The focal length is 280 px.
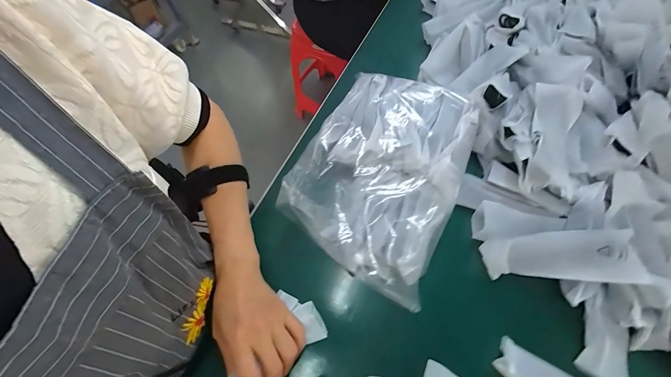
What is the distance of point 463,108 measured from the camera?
0.39 m

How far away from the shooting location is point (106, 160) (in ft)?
0.63

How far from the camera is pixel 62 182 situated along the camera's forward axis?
0.582ft

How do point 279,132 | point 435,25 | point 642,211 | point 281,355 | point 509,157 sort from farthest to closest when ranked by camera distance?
point 279,132
point 435,25
point 509,157
point 642,211
point 281,355

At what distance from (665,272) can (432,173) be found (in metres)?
0.26

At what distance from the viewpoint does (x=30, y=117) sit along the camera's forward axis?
0.547 ft

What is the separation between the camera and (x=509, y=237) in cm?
35.4

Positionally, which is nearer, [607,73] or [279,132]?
[607,73]

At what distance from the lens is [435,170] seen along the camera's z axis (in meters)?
0.37

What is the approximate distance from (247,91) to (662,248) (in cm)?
223.7

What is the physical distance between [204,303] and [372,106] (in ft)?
1.04

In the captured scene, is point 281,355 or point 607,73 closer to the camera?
point 281,355

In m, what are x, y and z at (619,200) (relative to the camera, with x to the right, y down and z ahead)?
(0.328, 0.014, 0.329)

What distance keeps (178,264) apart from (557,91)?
1.603 feet

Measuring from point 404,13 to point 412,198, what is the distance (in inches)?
21.34

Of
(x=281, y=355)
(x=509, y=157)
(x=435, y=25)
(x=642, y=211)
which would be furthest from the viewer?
(x=435, y=25)

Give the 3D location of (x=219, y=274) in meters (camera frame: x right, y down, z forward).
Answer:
(-0.131, 0.097, 0.321)

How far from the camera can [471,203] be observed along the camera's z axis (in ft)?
1.29

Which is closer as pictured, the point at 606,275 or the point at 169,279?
the point at 169,279

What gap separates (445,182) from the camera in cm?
36.8

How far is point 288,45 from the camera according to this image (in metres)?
1.64

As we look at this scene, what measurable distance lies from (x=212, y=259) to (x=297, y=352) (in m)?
0.14

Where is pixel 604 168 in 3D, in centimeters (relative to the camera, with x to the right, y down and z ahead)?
(33.5, -2.4, 35.5)
